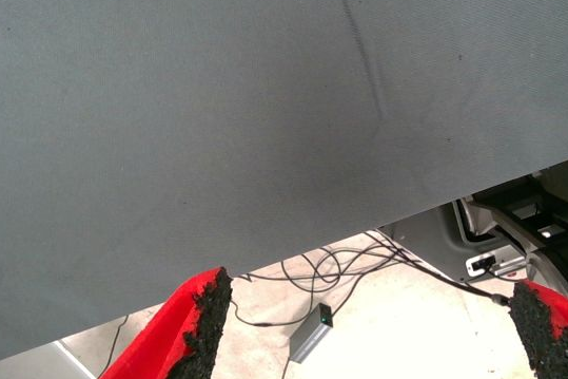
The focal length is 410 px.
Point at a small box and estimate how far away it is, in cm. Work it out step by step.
Pixel: (310, 329)
Endpoints: (289, 358), (330, 308)
Size in the image = sqrt((330 - 289)**2 + (358 - 308)**2) = 65 px
Physical size ~ 21.0 cm
Distance = focal length * physical size / size in the image = 410 * 21.0 / 65 = 132.5 cm
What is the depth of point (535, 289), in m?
0.089
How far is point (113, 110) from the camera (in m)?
0.207
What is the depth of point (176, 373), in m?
0.068
